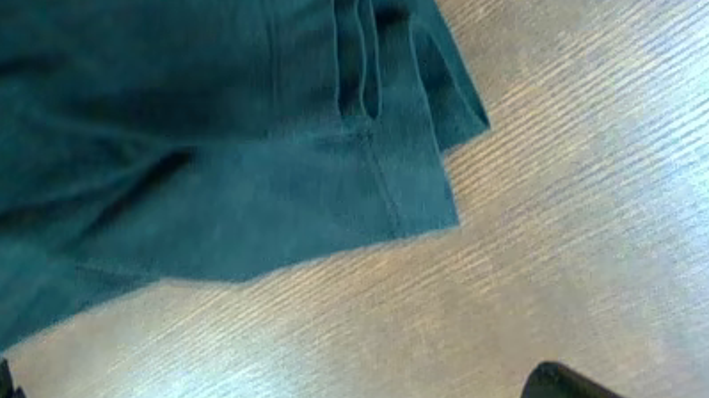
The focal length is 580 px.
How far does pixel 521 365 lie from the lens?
236mm

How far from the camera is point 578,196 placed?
209mm

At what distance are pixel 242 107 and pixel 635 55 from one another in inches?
5.02

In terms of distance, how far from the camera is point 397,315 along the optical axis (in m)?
0.235

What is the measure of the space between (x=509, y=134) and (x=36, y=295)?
8.31 inches

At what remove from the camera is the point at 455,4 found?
0.190m

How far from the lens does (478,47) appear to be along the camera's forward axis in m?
0.194

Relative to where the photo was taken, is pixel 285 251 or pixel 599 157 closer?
pixel 599 157

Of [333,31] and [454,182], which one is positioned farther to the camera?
[454,182]

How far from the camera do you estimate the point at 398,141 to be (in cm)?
19.9

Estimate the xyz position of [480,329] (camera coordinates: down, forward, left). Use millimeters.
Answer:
(50, 233, -47)

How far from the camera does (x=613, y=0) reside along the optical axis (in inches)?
7.32

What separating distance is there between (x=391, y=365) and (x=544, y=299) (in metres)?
0.065

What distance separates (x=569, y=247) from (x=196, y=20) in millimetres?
154

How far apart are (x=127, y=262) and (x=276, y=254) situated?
6.2 centimetres

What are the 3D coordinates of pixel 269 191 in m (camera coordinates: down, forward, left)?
(-0.003, 0.213, 0.032)

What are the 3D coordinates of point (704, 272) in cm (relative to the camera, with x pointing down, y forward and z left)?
(2.5, 21.5, -11.7)

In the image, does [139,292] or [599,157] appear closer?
[599,157]

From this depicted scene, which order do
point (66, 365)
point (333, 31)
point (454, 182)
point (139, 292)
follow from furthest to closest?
point (66, 365) > point (139, 292) > point (454, 182) > point (333, 31)

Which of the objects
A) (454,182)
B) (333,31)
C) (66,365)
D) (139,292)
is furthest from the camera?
(66,365)

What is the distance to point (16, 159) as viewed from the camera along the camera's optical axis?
0.724 feet

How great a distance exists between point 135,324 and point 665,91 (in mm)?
224

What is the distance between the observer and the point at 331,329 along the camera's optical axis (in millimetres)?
241
